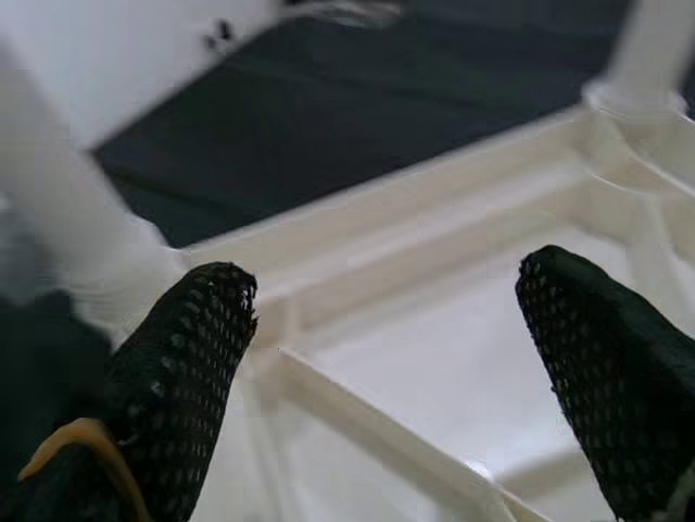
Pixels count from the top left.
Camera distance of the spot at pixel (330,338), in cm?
21.8 centimeters
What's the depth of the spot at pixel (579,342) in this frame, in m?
0.075 meters
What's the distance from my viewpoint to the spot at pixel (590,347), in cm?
7.2 centimeters
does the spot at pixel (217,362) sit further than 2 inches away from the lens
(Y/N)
Y
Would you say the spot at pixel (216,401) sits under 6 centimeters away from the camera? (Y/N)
N
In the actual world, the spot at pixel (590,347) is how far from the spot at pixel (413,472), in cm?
12.7 centimeters
